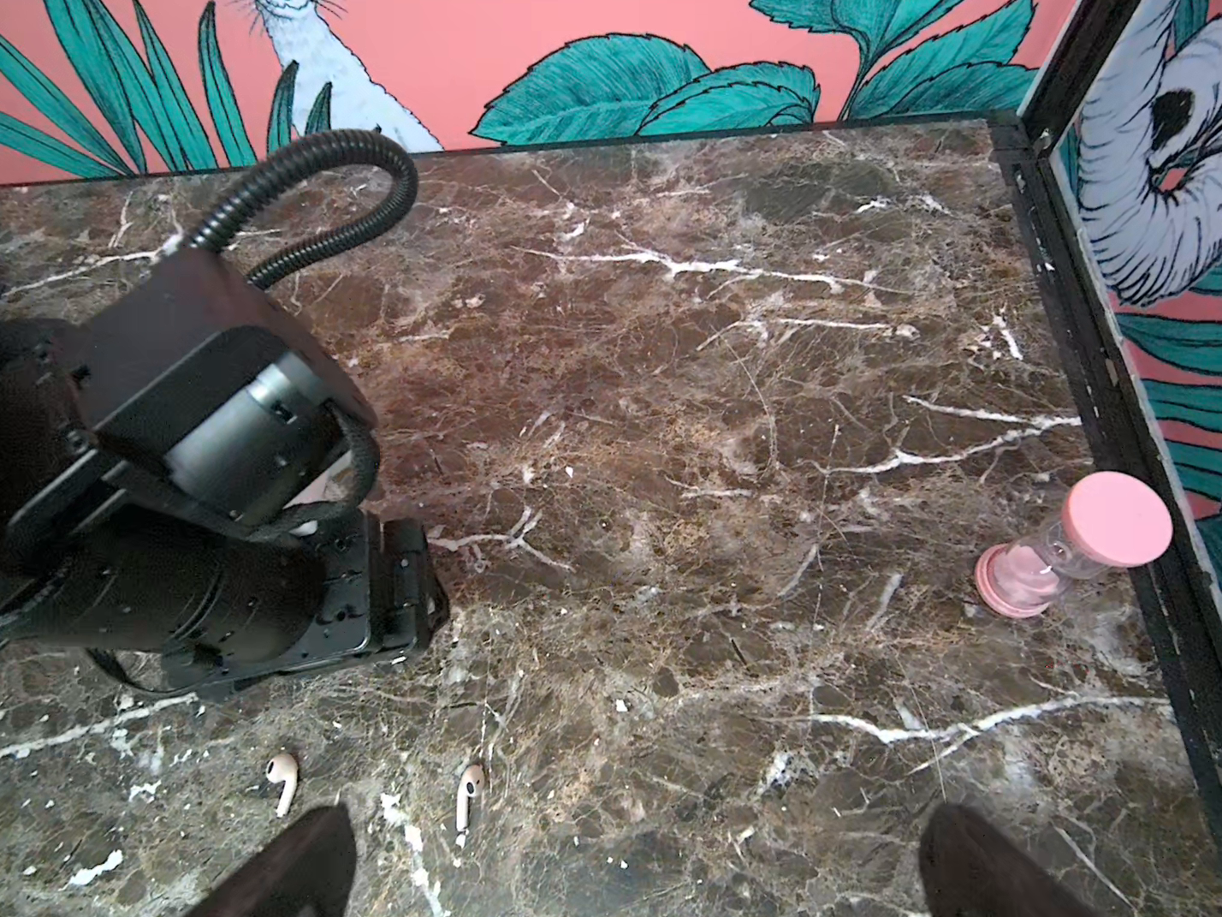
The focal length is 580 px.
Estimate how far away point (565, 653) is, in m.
0.369
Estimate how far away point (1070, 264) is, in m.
0.474
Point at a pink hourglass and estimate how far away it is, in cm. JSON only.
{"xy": [1111, 530], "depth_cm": 26.9}
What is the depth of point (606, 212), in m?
0.512
